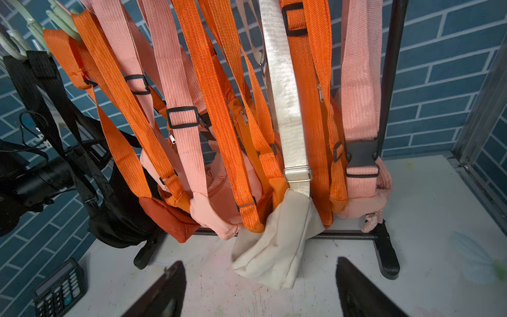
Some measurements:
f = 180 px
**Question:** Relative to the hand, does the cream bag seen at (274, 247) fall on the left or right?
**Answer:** right

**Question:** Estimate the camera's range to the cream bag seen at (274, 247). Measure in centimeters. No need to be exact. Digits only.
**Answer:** 28

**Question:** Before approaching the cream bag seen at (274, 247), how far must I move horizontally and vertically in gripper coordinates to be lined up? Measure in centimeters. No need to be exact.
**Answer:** right: 3, then down: 15

